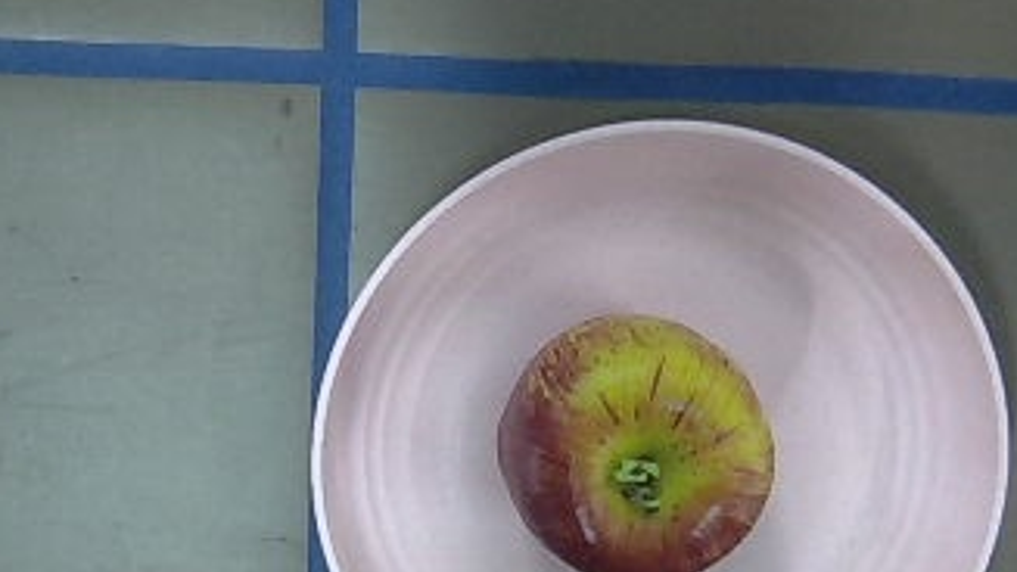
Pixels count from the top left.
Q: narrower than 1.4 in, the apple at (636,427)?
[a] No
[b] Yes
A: [a] No
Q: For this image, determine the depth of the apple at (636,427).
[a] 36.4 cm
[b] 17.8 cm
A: [a] 36.4 cm
